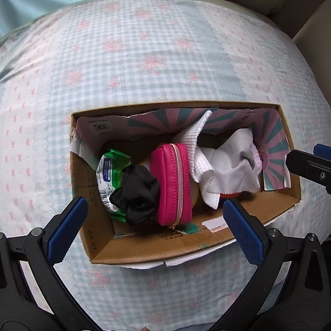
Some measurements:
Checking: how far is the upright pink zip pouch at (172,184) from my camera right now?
approximately 17.3cm
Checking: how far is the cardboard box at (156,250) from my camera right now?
approximately 15.7cm
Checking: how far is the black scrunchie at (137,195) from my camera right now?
approximately 16.0cm
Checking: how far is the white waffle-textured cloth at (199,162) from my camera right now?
approximately 18.4cm
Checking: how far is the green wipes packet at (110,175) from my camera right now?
approximately 20.3cm
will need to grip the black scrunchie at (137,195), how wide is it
approximately 5.4cm
